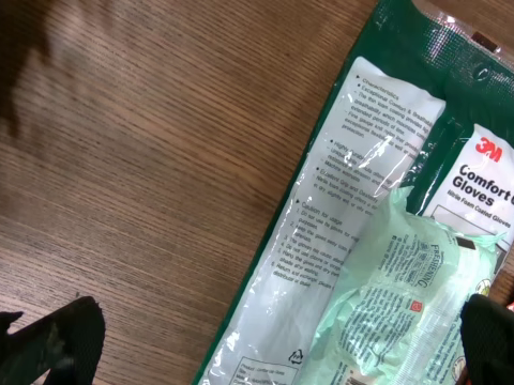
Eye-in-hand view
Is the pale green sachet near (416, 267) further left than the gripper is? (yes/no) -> no
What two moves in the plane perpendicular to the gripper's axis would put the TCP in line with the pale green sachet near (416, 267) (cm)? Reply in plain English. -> The alignment correction needed for the pale green sachet near (416, 267) in the gripper frame is 6 cm right and 2 cm down.
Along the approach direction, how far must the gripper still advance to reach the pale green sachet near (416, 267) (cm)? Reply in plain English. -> The remaining forward travel before the fingers are even with the pale green sachet near (416, 267) is 5 cm.
